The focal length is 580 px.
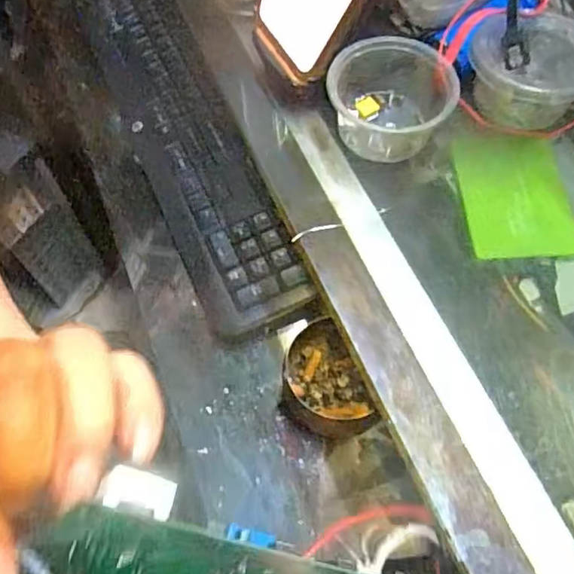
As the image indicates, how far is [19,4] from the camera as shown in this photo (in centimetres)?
65.7

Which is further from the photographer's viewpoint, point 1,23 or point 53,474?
point 1,23

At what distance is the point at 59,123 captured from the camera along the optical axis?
0.80 m

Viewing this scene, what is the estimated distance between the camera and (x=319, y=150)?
0.39 m

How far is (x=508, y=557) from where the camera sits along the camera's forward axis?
10.89 inches

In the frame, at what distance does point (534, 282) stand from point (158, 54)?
0.42m

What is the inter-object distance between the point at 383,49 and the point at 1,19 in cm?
53.8

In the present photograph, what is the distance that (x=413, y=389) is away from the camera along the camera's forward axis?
12.25 inches

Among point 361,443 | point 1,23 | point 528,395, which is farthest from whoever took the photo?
point 1,23

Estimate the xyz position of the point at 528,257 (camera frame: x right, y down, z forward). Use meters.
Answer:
(0.155, -0.019, 0.379)

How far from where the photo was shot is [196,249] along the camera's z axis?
1.584 feet

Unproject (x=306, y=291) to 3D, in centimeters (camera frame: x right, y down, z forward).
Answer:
(1.4, 0.4, 44.9)

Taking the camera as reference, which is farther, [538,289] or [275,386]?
[275,386]

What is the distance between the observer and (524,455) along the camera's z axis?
0.30 metres

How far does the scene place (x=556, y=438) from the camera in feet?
0.99

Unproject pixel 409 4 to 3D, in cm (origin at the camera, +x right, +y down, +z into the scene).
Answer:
(8.6, -20.0, 41.2)

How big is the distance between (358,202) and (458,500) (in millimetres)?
184

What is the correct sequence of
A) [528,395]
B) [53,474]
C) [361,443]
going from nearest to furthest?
[53,474] → [528,395] → [361,443]

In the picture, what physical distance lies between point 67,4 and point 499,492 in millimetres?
649

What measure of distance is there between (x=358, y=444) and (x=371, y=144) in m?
0.21

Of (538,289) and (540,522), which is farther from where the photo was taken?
(538,289)

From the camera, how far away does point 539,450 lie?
298 millimetres

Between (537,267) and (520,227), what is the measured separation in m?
0.03
